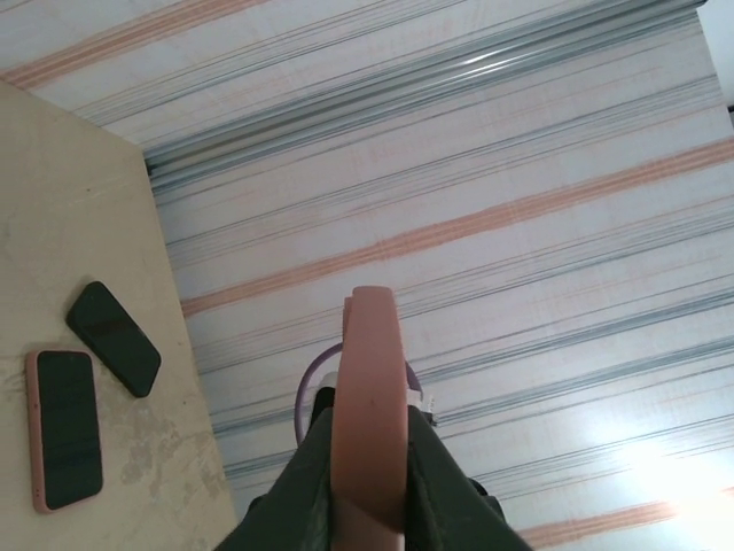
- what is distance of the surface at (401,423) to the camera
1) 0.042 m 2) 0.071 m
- 2)
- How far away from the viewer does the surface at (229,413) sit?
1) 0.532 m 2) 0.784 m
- 2)
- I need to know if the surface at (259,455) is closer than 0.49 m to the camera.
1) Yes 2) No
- 2)
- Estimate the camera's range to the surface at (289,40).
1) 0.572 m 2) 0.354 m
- 1)
